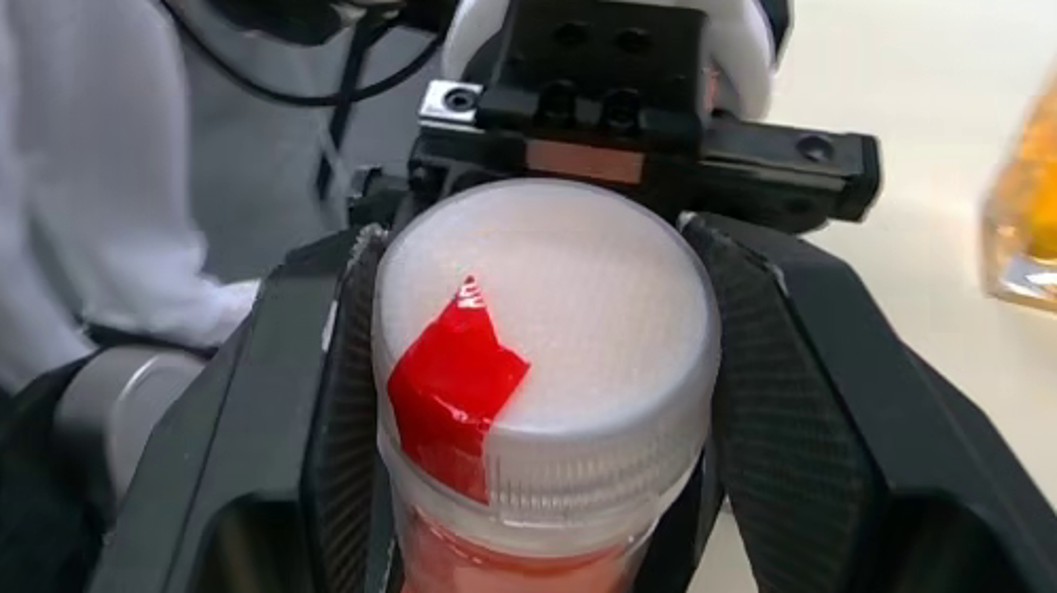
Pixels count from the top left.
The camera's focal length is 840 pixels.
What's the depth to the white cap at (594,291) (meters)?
Approximately 0.086 meters.

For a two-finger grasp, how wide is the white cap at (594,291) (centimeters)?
Approximately 3.3 centimeters.

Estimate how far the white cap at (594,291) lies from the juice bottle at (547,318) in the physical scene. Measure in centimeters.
Approximately 0.6 centimeters.

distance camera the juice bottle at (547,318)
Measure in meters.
Approximately 0.083 meters.

